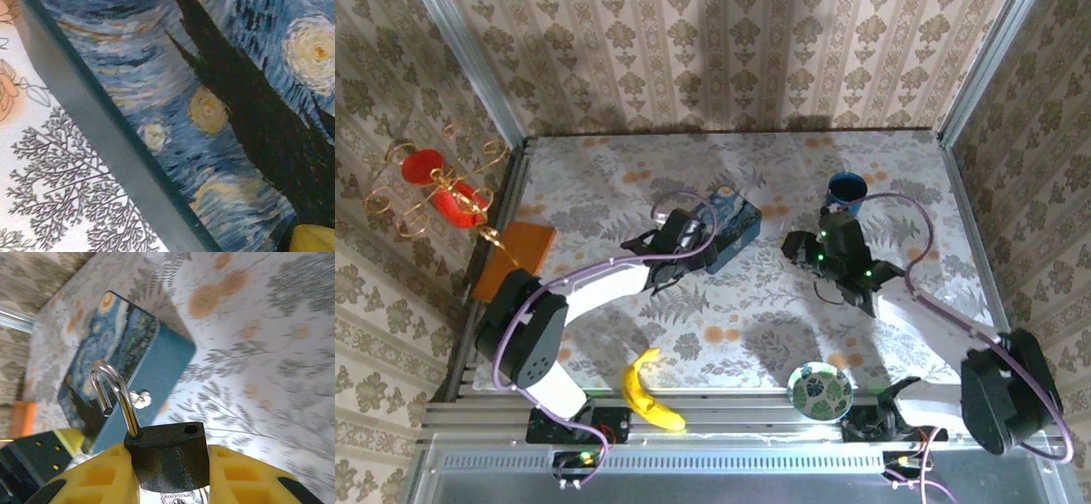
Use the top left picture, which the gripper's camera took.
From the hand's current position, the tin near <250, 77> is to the right.
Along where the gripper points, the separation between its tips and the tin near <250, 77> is 2.3 cm.
